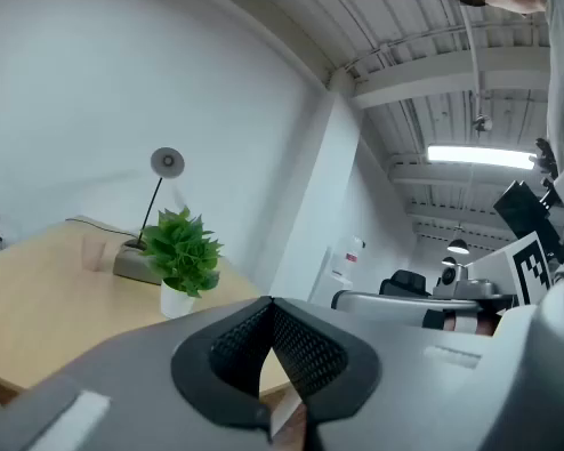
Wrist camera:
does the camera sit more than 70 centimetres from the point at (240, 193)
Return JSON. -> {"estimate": true}
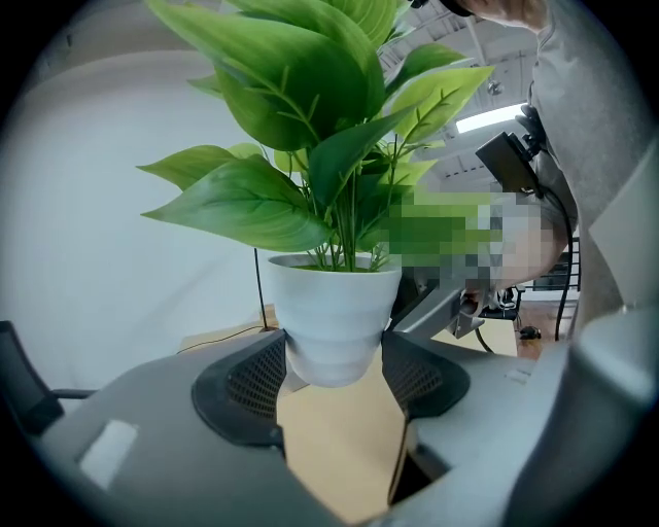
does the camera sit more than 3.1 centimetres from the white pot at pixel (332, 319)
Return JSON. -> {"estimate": true}
